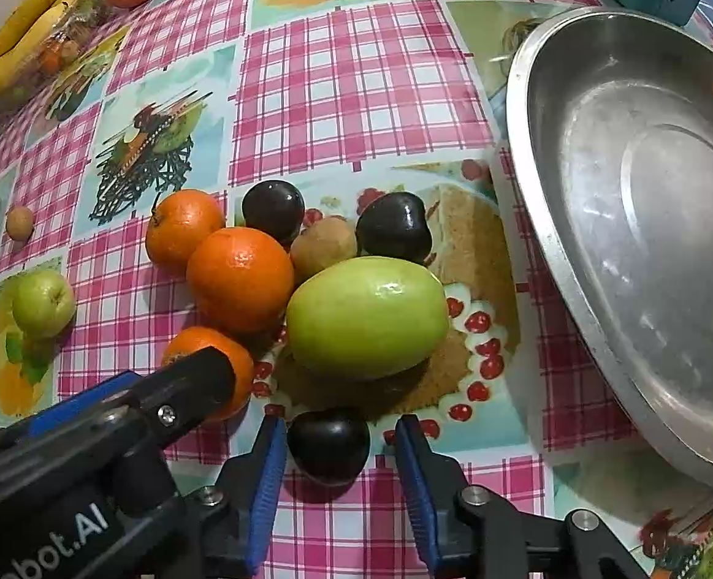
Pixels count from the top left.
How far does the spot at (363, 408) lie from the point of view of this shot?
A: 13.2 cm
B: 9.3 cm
A

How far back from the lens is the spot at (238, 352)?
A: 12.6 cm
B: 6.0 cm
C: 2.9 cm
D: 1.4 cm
A

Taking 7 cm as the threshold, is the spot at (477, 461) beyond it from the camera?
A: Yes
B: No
A

